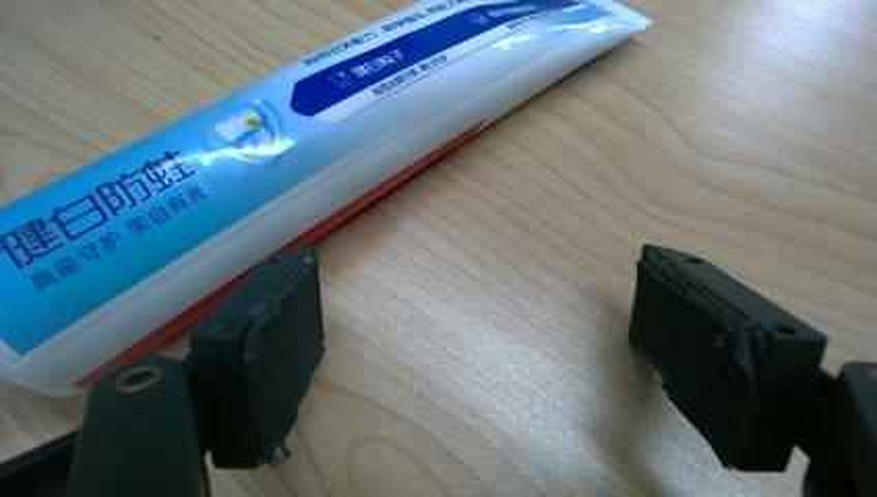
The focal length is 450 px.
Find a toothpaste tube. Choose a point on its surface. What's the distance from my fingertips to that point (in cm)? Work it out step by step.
Where the fingertips would meet: pixel (473, 274), depth: about 11.2 cm
Toothpaste tube: pixel (133, 243), depth: about 8.2 cm
Ahead = object depth - fingertip depth = 8.2 - 11.2 = -3.0 cm
Right of the fingertips: about -6.5 cm
Down from the fingertips: about -0.7 cm
Total distance = sqrt(ahead^2 + right^2 + down^2) = sqrt((-3.0)^2 + (-6.5)^2 + (-0.7)^2) = 7.2 cm
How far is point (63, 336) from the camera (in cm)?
7.7
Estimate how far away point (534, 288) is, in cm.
11.2
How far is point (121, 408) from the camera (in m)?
0.051
